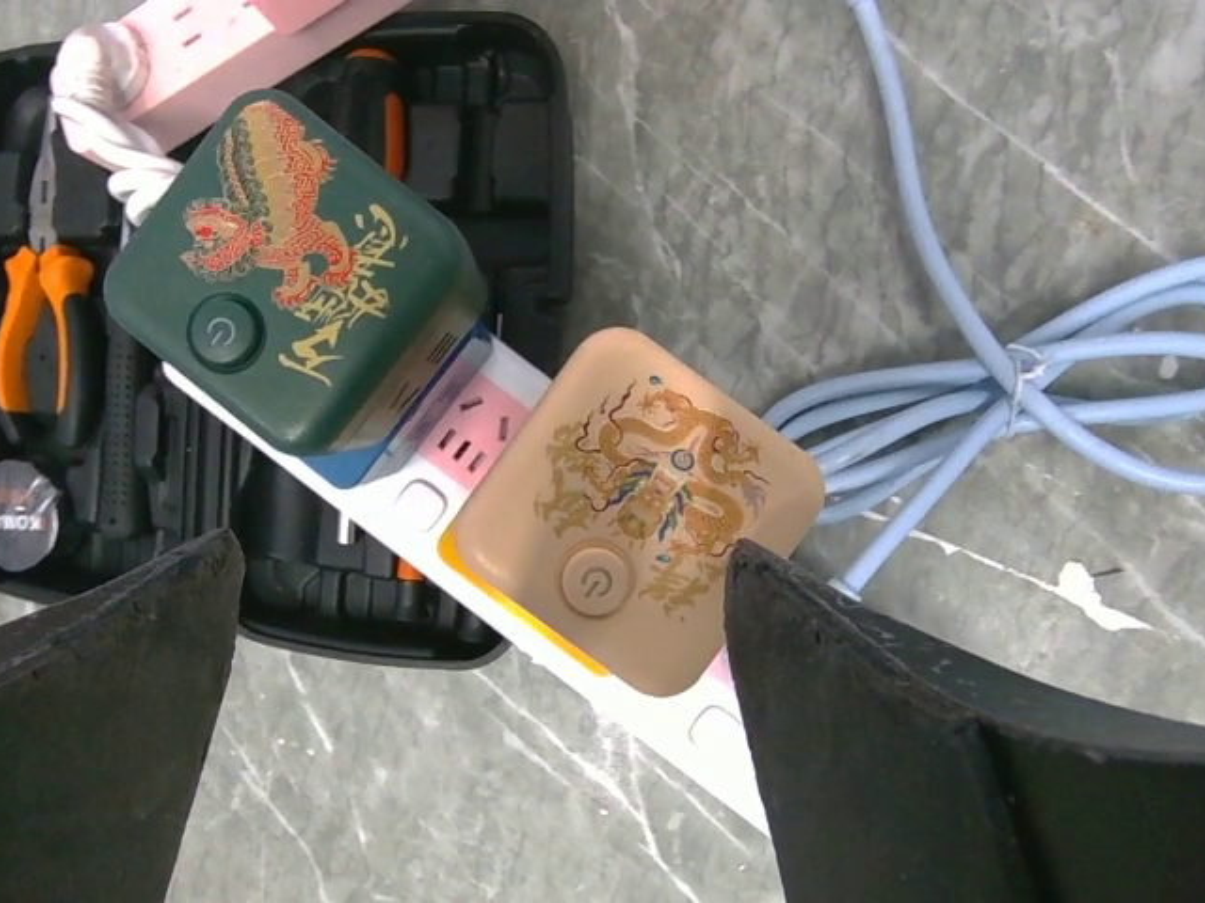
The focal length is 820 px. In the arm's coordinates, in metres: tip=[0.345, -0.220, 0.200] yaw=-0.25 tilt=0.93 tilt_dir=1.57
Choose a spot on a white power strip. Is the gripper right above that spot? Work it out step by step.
White power strip: at (403, 506)
Spot straight below the gripper: (487, 550)
Gap right in the picture ~ -0.068 m
Gap up in the picture ~ 0.000 m
Picture right, in the arm's axes = (cos(yaw), sin(yaw)) = (cos(-0.25), sin(-0.25)) = (0.969, -0.247)
Picture up, in the arm's axes = (-sin(yaw), cos(yaw)) = (0.247, 0.969)
Move = gap right * picture right + gap up * picture up = -0.068 * (0.969, -0.247) + 0.000 * (0.247, 0.969) = (-0.066, 0.017) m
Goal = tip + move = (0.345, -0.220) + (-0.066, 0.017) = (0.279, -0.203) m
Length of the move = sqrt((-0.066)**2 + 0.017**2) = 0.068 m
Lined up (within 0.02 m)? 0.068 >= 0.02, so no
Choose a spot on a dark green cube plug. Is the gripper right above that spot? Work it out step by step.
Dark green cube plug: at (292, 273)
Spot straight below the gripper: (487, 550)
Gap right in the picture ~ -0.036 m
Gap up in the picture ~ 0.052 m
Picture right, in the arm's axes = (cos(yaw), sin(yaw)) = (cos(-0.25), sin(-0.25)) = (0.969, -0.247)
Picture up, in the arm's axes = (-sin(yaw), cos(yaw)) = (0.247, 0.969)
Move = gap right * picture right + gap up * picture up = -0.036 * (0.969, -0.247) + 0.052 * (0.247, 0.969) = (-0.022, 0.059) m
Goal = tip + move = (0.345, -0.220) + (-0.022, 0.059) = (0.323, -0.161) m
Length of the move = sqrt((-0.022)**2 + 0.059**2) = 0.063 m
Lined up (within 0.02 m)? 0.063 >= 0.02, so no
